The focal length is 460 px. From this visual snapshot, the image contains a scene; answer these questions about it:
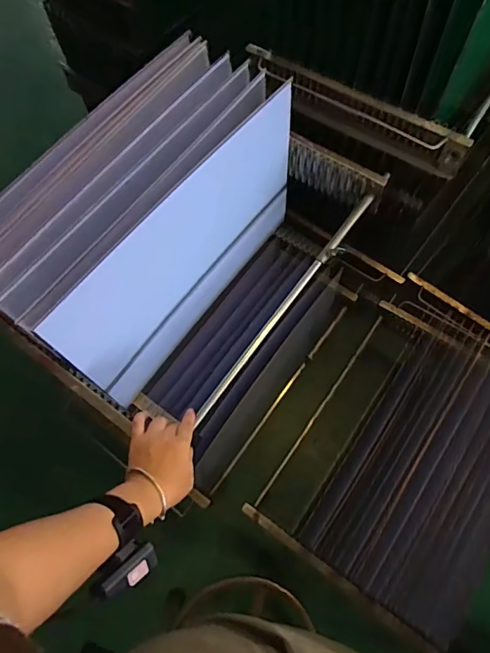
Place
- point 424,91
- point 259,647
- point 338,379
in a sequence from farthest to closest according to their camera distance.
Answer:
point 338,379 > point 424,91 > point 259,647

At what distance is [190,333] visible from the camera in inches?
35.07

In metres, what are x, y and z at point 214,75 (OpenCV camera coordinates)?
(-0.049, -0.391, 0.710)

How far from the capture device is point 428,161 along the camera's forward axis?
0.763 metres

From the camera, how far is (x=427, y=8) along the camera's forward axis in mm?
622

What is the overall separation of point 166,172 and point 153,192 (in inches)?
1.53

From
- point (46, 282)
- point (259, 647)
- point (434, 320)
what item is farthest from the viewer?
point (434, 320)

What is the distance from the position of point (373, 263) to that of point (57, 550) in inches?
36.07

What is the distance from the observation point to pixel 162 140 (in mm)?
655

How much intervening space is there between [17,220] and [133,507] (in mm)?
385

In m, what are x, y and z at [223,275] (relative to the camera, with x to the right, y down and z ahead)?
(-0.042, -0.101, 0.895)

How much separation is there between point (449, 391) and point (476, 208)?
0.471 meters

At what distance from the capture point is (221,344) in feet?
2.912

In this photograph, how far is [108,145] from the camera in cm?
64.0

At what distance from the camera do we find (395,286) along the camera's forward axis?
3.569ft

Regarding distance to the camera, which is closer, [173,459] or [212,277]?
[173,459]

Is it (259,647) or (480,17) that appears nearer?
(259,647)

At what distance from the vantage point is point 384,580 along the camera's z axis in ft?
2.403

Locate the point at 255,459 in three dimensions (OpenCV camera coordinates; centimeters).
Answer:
(2.4, 31.4, 108.1)

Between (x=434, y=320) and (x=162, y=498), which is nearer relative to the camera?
(x=162, y=498)

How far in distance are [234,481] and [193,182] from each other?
707 millimetres

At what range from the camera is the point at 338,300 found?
104.6cm

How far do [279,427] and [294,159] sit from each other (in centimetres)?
60.7
